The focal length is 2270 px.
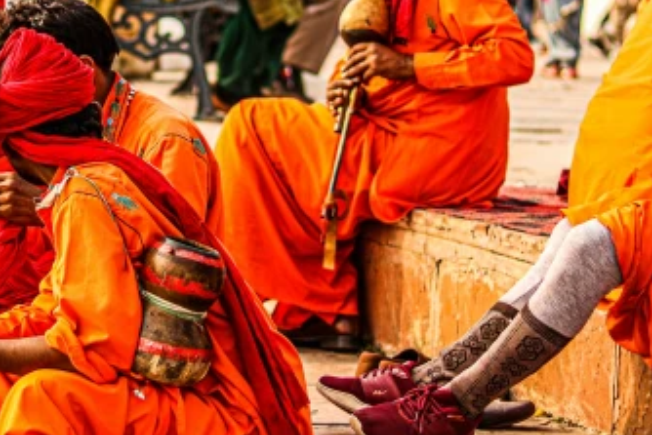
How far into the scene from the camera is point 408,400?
428 cm

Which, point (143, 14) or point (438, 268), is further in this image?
point (143, 14)

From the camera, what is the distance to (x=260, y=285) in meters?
5.50

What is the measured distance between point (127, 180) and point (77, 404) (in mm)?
391

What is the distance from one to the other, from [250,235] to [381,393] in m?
1.12

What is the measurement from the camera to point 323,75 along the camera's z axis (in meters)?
11.1

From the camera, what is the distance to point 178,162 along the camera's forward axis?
4190 millimetres

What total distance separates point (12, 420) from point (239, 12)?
499cm

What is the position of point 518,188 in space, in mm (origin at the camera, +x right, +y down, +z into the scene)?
(507, -78, 6054)

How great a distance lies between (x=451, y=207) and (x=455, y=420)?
1272mm

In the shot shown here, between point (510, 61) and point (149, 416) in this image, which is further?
point (510, 61)

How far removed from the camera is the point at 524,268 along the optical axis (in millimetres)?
4907

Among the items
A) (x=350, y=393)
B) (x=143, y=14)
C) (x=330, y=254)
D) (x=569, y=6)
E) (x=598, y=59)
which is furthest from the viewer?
(x=598, y=59)

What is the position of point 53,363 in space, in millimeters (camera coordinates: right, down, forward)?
(-440, 237, 3661)

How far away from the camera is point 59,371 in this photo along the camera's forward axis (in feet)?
11.9

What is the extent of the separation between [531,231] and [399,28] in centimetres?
73

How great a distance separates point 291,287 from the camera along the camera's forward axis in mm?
5501

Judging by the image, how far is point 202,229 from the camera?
12.5ft

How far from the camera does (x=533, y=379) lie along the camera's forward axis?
16.2 ft

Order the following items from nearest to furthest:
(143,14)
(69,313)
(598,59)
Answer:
(69,313), (143,14), (598,59)

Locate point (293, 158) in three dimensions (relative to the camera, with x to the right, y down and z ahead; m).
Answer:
(-0.08, -0.14, 5.57)

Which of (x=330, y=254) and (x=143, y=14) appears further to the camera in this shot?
(x=143, y=14)

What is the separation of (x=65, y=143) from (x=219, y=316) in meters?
0.40
